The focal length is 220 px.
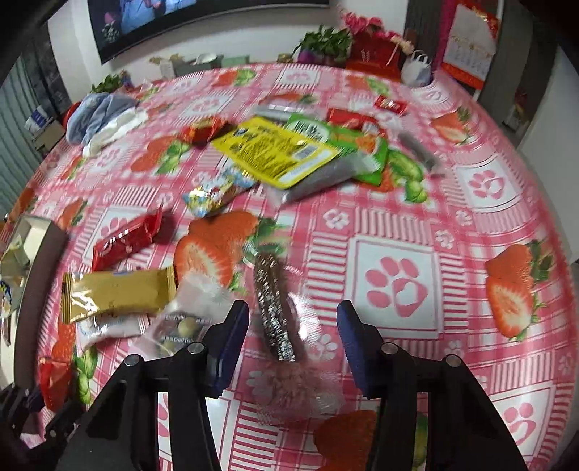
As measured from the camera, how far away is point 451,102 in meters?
0.238

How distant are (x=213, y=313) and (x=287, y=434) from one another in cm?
8.7

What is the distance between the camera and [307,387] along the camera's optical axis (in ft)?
0.364

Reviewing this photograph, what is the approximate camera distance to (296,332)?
128 mm

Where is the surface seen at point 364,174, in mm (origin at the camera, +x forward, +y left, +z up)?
(180, -63, 64)

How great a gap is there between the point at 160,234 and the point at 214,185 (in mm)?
62

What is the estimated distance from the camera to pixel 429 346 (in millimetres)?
118

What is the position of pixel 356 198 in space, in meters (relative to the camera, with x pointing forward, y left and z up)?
(0.177, -0.054, 0.041)

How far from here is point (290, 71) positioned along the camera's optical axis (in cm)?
33.2

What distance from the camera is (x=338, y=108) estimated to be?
9.14 inches

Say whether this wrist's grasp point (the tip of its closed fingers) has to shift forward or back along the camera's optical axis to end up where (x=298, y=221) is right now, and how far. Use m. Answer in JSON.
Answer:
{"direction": "forward", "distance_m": 0.036}

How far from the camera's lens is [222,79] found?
33.6 cm

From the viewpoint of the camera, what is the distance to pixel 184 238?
161mm

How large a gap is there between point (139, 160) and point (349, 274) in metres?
0.272

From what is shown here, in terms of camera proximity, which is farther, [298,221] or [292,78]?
[292,78]

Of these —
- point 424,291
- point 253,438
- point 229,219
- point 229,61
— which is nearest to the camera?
point 253,438

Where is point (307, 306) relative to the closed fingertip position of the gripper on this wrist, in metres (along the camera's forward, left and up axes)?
(0.006, -0.008, 0.000)

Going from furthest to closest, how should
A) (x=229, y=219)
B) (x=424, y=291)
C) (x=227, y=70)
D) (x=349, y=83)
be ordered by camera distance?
(x=227, y=70) > (x=349, y=83) > (x=229, y=219) > (x=424, y=291)

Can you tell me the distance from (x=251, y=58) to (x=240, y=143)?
4.622ft

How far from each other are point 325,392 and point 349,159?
0.580ft

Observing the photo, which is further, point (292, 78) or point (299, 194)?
point (292, 78)

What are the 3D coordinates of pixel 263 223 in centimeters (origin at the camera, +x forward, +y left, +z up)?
(16.6, 2.1, 1.8)

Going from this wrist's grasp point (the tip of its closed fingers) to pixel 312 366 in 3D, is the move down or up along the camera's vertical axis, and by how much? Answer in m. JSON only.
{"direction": "down", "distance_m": 0.032}

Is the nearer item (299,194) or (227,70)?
(299,194)

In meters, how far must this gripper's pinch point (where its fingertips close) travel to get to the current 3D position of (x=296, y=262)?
0.034

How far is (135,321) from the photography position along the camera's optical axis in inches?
4.84

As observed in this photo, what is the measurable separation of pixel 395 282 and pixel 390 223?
0.161 feet
